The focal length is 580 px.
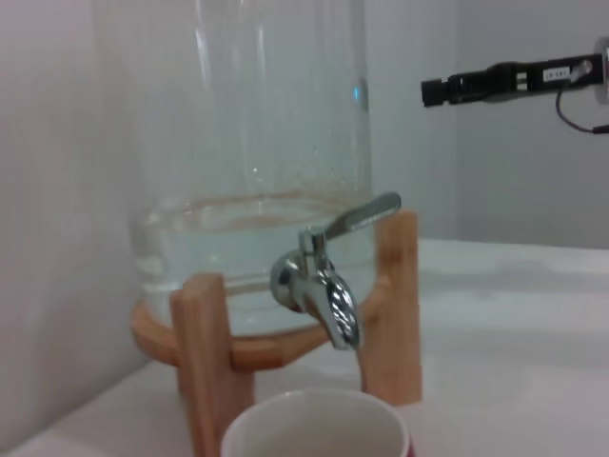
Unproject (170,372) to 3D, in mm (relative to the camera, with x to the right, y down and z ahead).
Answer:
(-107, 120, 491)

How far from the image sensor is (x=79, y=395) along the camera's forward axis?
0.460 metres

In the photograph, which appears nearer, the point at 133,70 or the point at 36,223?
the point at 133,70

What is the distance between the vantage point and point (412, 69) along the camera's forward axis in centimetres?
86.1

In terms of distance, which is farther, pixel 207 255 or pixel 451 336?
pixel 451 336

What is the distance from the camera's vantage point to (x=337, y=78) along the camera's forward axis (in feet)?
1.041

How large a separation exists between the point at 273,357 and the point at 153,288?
9.0 cm

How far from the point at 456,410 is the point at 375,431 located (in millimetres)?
164

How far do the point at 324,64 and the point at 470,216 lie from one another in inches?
30.77

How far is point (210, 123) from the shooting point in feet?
1.043

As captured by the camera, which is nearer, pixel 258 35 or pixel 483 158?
pixel 258 35

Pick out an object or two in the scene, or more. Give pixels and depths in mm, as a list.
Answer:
- faucet (323, 290): 272 mm

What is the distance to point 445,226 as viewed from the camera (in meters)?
1.032

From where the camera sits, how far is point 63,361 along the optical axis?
446 mm

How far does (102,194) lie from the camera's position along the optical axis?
466 millimetres

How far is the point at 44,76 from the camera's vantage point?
0.415 meters

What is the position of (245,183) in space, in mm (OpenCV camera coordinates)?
(-29, -27, 323)

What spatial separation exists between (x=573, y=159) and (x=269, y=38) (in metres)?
0.772
